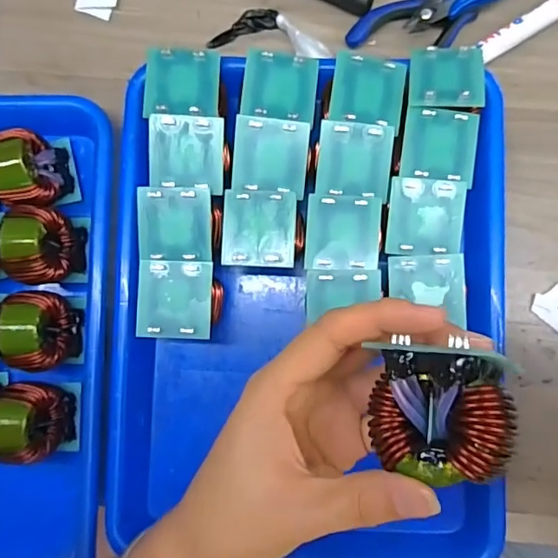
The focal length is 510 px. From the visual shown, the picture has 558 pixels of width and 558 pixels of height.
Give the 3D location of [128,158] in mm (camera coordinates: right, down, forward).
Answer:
(-98, -79, 342)

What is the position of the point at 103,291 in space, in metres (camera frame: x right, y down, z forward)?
(-0.112, 0.008, 0.337)

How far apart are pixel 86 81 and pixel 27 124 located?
5.7 centimetres

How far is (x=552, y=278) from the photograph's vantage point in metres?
0.333

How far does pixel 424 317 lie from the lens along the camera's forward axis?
161 mm

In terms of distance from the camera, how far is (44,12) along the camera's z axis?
1.283 feet

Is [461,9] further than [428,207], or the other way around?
[461,9]

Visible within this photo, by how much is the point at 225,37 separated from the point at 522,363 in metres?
0.309

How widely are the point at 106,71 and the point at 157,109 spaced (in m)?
0.101

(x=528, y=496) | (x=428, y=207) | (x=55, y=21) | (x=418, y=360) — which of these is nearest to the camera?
(x=418, y=360)

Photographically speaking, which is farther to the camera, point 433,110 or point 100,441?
point 100,441

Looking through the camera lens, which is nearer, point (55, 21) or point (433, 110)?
point (433, 110)

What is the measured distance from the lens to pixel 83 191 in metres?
0.368

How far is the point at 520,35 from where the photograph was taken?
0.342m

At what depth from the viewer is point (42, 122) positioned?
0.358 metres

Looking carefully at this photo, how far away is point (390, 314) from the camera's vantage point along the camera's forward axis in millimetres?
166

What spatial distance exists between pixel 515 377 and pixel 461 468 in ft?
0.683

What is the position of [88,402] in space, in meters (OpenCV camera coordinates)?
(-0.120, 0.079, 0.332)

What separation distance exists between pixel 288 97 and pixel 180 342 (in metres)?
0.177

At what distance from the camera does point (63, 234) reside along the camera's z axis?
34.6 centimetres

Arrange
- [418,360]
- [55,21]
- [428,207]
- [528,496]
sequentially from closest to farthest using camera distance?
[418,360] < [428,207] < [528,496] < [55,21]

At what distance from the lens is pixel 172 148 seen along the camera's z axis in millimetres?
316
